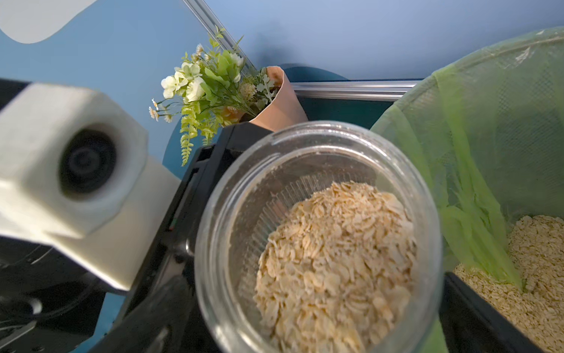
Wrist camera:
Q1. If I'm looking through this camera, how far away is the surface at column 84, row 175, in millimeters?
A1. It's roughly 78 millimeters from the lens.

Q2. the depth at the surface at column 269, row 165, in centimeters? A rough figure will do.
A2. I'd say 10 centimeters.

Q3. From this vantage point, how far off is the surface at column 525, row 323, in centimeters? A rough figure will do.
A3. Approximately 29 centimeters.

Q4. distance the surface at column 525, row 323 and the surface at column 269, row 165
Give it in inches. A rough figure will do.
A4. Straight line: 15 inches.

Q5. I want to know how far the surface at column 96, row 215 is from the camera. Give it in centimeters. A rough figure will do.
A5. Around 8 centimeters.

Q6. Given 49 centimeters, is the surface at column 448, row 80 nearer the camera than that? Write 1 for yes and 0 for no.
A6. 1

